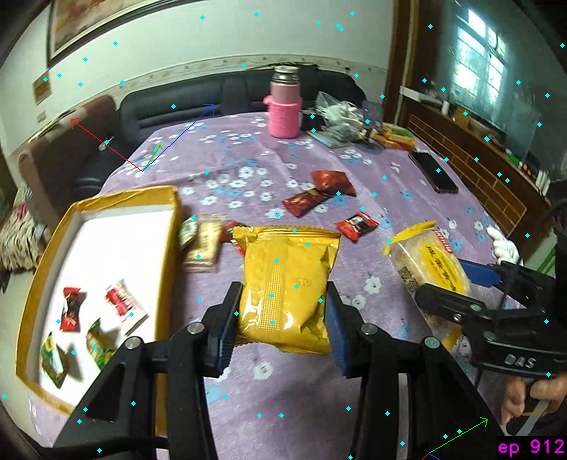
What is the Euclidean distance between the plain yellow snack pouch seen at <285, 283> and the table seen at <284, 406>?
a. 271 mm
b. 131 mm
b. 131 mm
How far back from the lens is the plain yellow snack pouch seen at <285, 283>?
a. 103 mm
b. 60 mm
a. 103 mm
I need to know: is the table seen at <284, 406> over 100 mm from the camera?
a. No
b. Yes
b. Yes
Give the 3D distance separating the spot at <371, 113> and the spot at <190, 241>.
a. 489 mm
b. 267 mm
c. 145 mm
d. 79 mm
a. 489 mm
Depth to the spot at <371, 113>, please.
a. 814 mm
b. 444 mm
b. 444 mm
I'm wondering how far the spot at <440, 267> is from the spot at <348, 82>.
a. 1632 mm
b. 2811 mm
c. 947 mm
a. 1632 mm
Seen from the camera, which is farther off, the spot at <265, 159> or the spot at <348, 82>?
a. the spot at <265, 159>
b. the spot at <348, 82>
b. the spot at <348, 82>
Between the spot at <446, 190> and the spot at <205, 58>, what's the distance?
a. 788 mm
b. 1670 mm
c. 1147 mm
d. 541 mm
b. 1670 mm
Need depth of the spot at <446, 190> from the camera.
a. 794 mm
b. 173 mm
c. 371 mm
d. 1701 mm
c. 371 mm
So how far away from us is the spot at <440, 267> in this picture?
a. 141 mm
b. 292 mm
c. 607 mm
a. 141 mm
